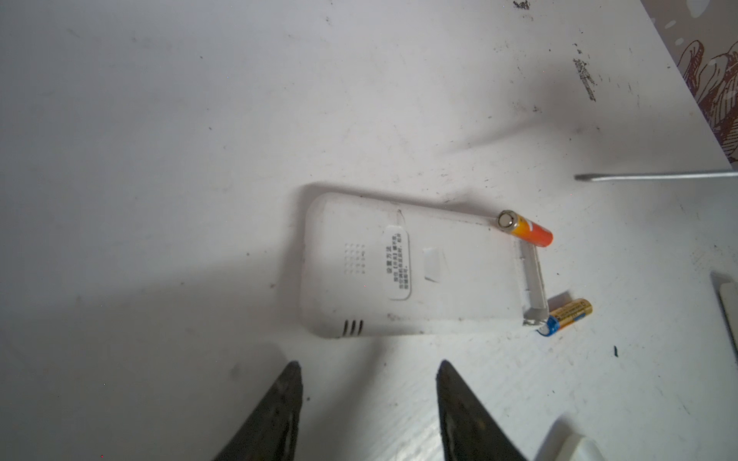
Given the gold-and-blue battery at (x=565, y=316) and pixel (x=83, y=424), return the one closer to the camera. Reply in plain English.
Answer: Of the two, the gold-and-blue battery at (x=565, y=316) and pixel (x=83, y=424), the one nearest the camera is pixel (x=83, y=424).
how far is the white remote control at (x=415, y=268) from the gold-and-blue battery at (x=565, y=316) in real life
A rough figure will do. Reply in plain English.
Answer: From the gold-and-blue battery at (x=565, y=316) to the white remote control at (x=415, y=268) it is 102 mm.
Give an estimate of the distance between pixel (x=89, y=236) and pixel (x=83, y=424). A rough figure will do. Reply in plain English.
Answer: The vector from pixel (x=89, y=236) to pixel (x=83, y=424) has a length of 52 mm.
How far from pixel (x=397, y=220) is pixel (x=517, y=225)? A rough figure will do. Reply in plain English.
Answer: The real-world distance between pixel (x=517, y=225) and pixel (x=397, y=220) is approximately 68 mm.
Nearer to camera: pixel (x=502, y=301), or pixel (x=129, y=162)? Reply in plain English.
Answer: Looking at pixel (x=502, y=301) and pixel (x=129, y=162), what sits nearer the lens is pixel (x=129, y=162).
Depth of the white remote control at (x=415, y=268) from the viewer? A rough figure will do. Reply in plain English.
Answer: From the lens, the white remote control at (x=415, y=268) is about 111 mm away.
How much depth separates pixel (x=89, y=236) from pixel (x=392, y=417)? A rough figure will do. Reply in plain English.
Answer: The difference in camera distance, pixel (x=392, y=417) minus pixel (x=89, y=236), is 24 mm.
